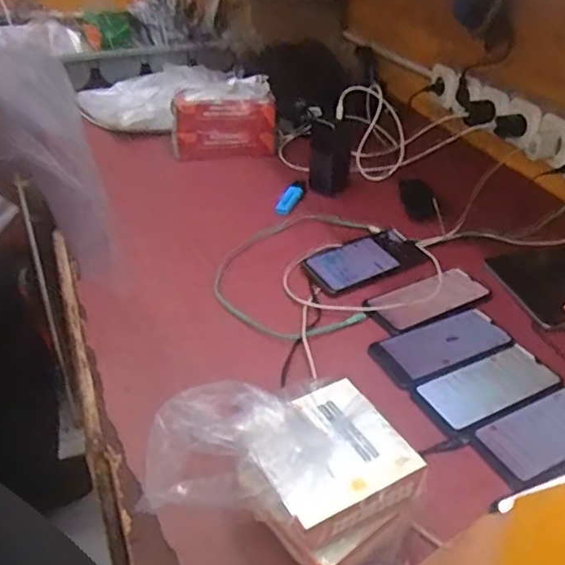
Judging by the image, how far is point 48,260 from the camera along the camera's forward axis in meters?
0.783

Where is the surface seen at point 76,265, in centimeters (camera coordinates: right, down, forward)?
(-25.7, -2.2, 80.1)

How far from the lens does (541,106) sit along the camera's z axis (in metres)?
0.978

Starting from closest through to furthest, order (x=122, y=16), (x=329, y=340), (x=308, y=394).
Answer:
(x=308, y=394) → (x=329, y=340) → (x=122, y=16)

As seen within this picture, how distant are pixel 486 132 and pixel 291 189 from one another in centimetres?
33.2

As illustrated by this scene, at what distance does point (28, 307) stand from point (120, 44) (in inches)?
30.69

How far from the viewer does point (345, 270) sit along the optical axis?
82.4cm

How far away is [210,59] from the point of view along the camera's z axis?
4.774 ft

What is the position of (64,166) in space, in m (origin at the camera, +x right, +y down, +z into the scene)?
(-0.241, -0.130, 0.704)

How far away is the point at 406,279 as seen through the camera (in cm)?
82.9

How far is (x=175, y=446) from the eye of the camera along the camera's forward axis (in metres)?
0.453

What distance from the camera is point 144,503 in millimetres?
430

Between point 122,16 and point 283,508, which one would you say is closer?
point 283,508

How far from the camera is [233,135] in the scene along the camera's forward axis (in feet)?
3.606

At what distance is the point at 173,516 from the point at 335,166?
63.7 centimetres

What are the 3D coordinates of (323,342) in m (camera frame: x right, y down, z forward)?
(0.050, 0.071, 0.741)

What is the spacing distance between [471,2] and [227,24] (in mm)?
697

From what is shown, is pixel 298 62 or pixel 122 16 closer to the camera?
pixel 298 62

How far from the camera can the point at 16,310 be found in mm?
793

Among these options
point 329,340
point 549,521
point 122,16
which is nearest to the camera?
point 549,521

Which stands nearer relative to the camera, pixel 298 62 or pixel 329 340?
pixel 329 340

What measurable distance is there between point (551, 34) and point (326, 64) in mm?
414

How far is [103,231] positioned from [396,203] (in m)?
0.476
